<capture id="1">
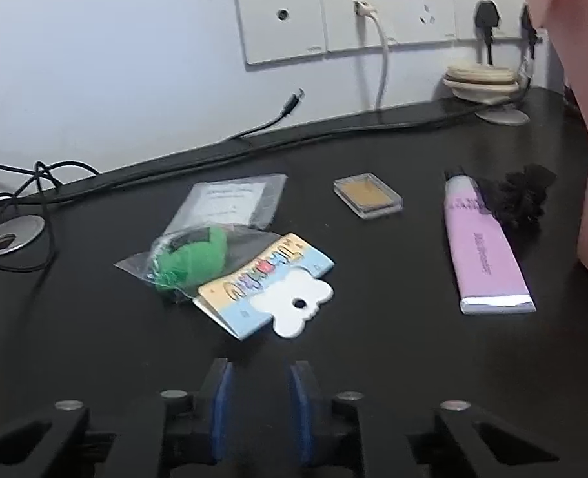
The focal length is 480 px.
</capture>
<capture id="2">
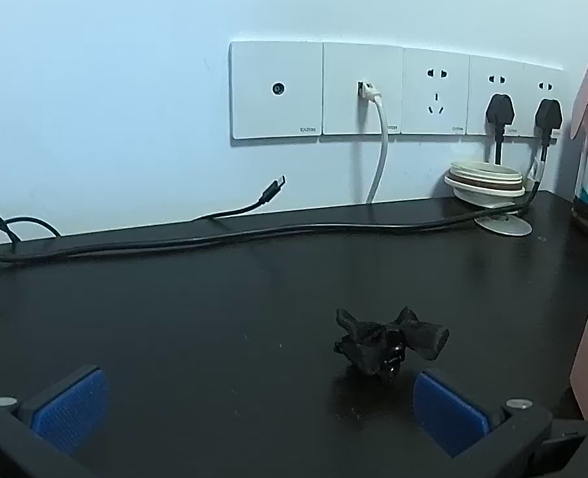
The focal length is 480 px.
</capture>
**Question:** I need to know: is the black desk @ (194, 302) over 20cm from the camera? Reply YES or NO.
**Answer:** YES.

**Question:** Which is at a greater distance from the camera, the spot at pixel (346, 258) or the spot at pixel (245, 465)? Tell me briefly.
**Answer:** The spot at pixel (346, 258) is farther.

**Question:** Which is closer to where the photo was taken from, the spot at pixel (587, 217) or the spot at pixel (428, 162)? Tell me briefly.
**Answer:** The spot at pixel (587, 217) is in front.

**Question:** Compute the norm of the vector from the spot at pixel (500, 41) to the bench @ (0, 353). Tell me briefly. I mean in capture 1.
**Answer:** 61.8cm

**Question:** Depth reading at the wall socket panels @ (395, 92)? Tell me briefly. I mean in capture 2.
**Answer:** Depth: 46.1cm.

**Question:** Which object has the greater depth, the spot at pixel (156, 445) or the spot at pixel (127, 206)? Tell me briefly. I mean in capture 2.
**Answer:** The spot at pixel (127, 206) is further away.

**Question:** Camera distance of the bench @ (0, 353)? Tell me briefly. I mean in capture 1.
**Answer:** Roughly 22.1cm.

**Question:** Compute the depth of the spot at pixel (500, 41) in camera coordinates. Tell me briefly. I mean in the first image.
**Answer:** Its depth is about 54.2cm.

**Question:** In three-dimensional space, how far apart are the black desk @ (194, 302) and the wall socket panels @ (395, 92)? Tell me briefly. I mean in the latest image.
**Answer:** Close to 29.6cm.

